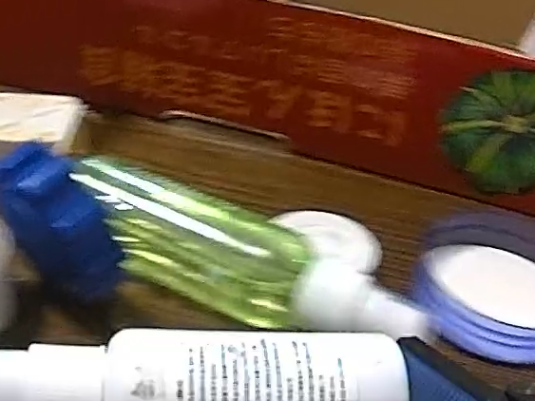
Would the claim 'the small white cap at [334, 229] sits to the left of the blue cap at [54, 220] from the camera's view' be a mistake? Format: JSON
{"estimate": "yes"}
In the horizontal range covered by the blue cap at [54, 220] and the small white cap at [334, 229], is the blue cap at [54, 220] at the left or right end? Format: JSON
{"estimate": "left"}
